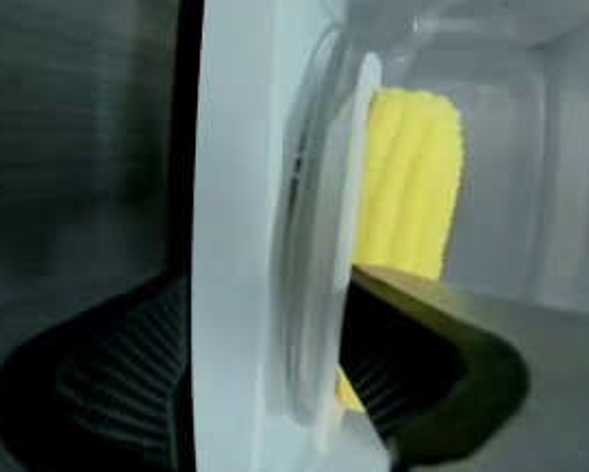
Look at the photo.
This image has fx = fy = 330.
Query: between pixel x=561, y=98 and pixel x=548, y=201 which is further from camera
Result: Given pixel x=561, y=98 and pixel x=548, y=201, the farther one from the lens is pixel x=548, y=201.
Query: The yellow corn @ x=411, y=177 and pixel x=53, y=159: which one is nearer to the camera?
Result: Between the yellow corn @ x=411, y=177 and pixel x=53, y=159, the one that comes first in depth is pixel x=53, y=159.
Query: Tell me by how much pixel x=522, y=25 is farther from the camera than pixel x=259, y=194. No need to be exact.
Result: Subtracting the depth of pixel x=259, y=194 from that of pixel x=522, y=25 gives 10 centimetres.
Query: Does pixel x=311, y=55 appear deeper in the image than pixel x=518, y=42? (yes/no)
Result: no
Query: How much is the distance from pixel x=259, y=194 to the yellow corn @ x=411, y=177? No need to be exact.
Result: The distance from pixel x=259, y=194 to the yellow corn @ x=411, y=177 is 6 centimetres.
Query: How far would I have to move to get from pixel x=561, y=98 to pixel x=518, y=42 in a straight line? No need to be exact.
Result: The real-world distance between pixel x=561, y=98 and pixel x=518, y=42 is approximately 6 centimetres.
